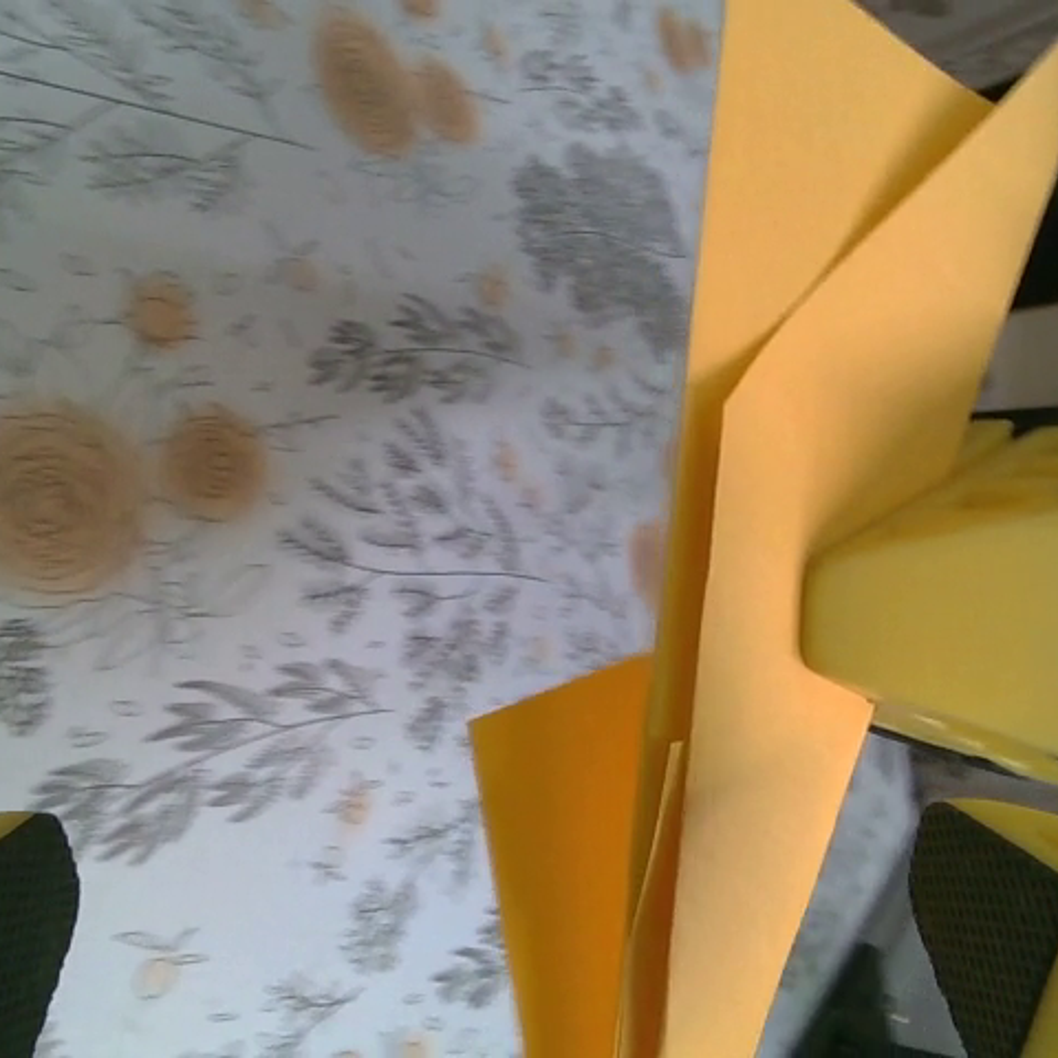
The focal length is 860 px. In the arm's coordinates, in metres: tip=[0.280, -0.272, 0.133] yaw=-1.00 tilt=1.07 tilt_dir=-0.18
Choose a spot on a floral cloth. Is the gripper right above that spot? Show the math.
Floral cloth: pixel (228, 342)
Spot straight below the gripper: (14, 804)
Gap right in the image: about 0.039 m
Gap up in the image: about 0.112 m
Image right, in the arm's axes = (cos(yaw), sin(yaw)) = (cos(-1.00), sin(-1.00)) = (0.540, -0.841)
Image up, in the arm's axes = (-sin(yaw), cos(yaw)) = (0.841, 0.540)
Move = gap right * image right + gap up * image up = 0.039 * (0.540, -0.841) + 0.112 * (0.841, 0.540) = (0.115, 0.028) m
New position = tip + move = (0.280, -0.272) + (0.115, 0.028) = (0.395, -0.244) m
Length of the move = sqrt(0.115^2 + 0.028^2) = 0.118 m
Lined up (within 0.02 m)? 0.118 >= 0.02, so no
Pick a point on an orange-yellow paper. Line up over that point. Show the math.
Orange-yellow paper: pixel (878, 197)
Spot straight below the gripper: (14, 804)
Gap right in the image: about 0.032 m
Gap up in the image: about 0.079 m
Image right, in the arm's axes = (cos(yaw), sin(yaw)) = (cos(-1.00), sin(-1.00)) = (0.540, -0.841)
Image up, in the arm's axes = (-sin(yaw), cos(yaw)) = (0.841, 0.540)
Move = gap right * image right + gap up * image up = 0.032 * (0.540, -0.841) + 0.079 * (0.841, 0.540) = (0.084, 0.016) m
New position = tip + move = (0.280, -0.272) + (0.084, 0.016) = (0.364, -0.256) m
Length of the move = sqrt(0.084^2 + 0.016^2) = 0.086 m
Lined up before the move (within 0.02 m)? 0.086 >= 0.02, so no
